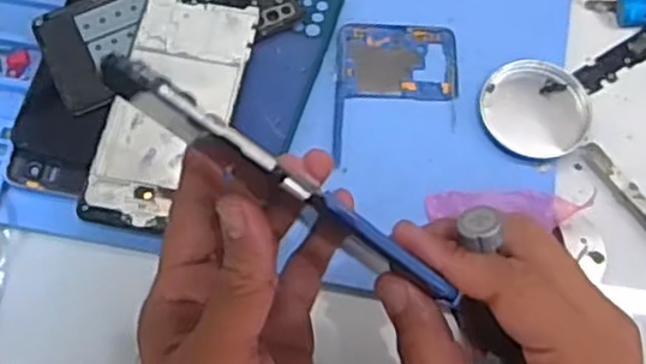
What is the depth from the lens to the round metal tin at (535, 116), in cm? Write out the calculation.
Edges: (478, 109), (591, 109)
True span parallel to the image plane: about 6.7 cm
Span in the image = 591 - 478 = 113 px
Focal length: about 810 px
Distance from the camera = focal length * true span / span in the image = 810 * 6.7 / 113 = 48.0 cm
